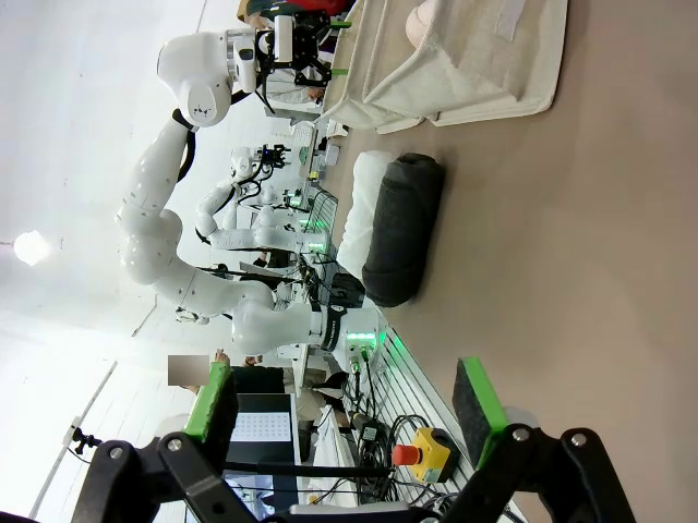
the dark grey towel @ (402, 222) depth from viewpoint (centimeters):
50.5
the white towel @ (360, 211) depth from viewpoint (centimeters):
66.4
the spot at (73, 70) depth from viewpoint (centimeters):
330.2
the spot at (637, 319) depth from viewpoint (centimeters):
20.6
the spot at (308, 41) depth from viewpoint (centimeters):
59.7
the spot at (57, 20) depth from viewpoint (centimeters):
306.7
